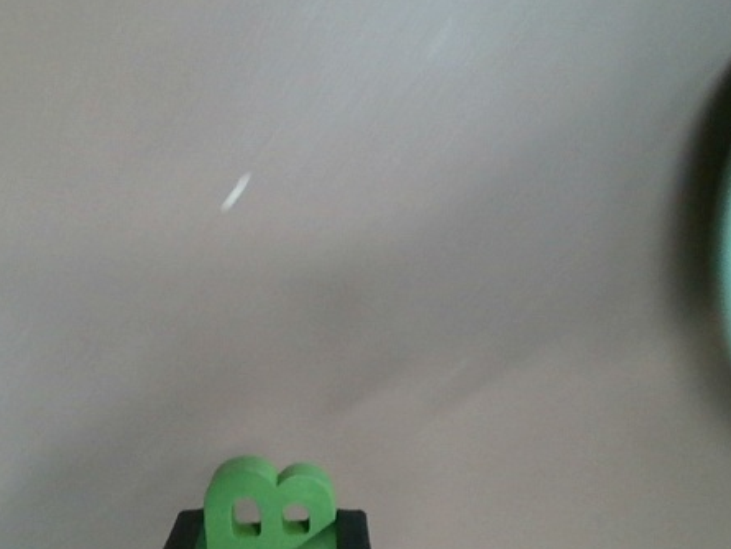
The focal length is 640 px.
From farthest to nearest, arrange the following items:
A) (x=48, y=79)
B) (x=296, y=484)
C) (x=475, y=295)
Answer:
(x=475, y=295) > (x=48, y=79) > (x=296, y=484)

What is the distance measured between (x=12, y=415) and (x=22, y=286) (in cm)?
4.5

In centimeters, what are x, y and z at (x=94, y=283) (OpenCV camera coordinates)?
(-9.0, 0.3, 20.5)

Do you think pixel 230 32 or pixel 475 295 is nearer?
pixel 230 32

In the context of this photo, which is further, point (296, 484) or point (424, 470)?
point (424, 470)

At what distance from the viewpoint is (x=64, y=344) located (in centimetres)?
20.6

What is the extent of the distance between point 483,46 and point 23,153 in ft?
0.501

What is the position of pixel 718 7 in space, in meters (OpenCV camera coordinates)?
(0.118, -0.089, 0.227)

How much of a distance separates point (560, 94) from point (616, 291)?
0.072m

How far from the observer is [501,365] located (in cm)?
23.2

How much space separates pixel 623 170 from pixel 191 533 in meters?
0.183

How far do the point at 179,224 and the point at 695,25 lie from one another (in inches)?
7.29

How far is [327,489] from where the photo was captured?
15.0cm

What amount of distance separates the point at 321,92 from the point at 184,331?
0.091 m

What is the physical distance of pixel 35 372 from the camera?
0.205 metres

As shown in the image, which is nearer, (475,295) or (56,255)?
(56,255)

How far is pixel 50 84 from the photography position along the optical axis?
0.195m

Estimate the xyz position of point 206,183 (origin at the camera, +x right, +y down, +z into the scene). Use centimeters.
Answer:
(-5.2, -3.0, 20.7)

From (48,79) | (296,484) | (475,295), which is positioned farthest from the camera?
(475,295)

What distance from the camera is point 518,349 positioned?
0.232 meters

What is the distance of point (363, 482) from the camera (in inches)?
9.06

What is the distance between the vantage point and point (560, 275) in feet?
0.758

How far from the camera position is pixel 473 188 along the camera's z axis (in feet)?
0.728
